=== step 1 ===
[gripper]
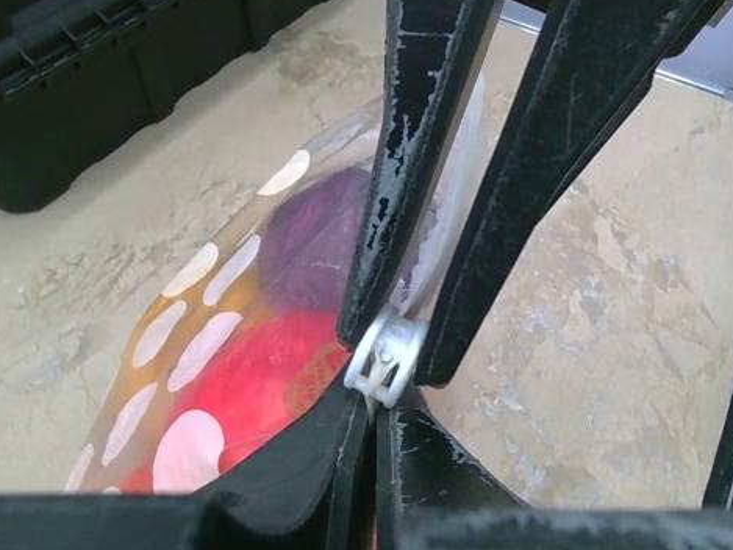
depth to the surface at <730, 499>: 35 cm
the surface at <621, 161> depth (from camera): 52 cm
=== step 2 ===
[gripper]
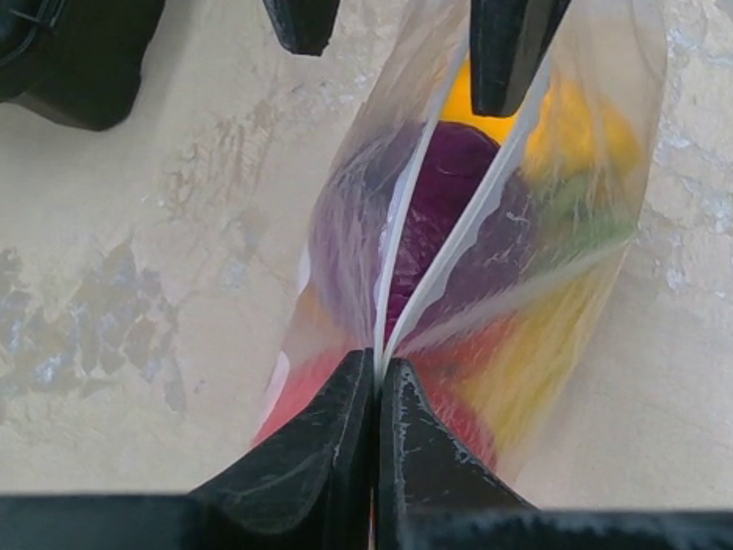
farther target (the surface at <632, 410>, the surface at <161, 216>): the surface at <161, 216>
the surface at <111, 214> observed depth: 45 cm
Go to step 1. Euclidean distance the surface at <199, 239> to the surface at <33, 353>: 12 cm
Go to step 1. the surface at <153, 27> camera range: 46 cm
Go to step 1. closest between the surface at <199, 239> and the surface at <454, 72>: the surface at <454, 72>
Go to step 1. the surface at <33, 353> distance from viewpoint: 41 cm
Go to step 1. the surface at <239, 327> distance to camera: 20 cm
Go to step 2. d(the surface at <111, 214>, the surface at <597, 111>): 35 cm
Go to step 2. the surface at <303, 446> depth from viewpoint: 9 cm
